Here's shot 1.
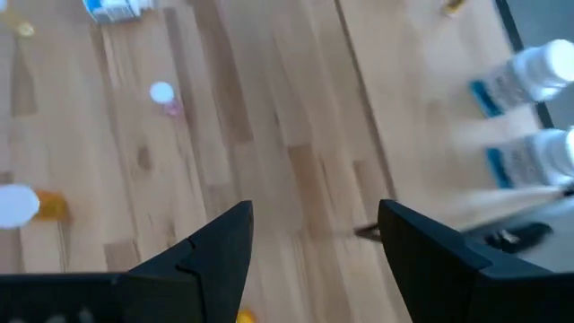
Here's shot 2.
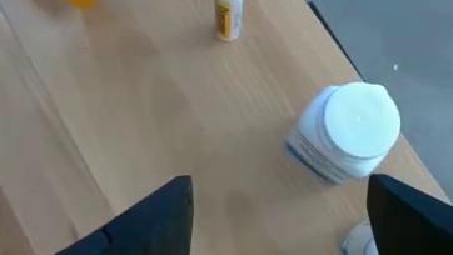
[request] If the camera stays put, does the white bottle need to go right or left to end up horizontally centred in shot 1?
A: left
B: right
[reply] A
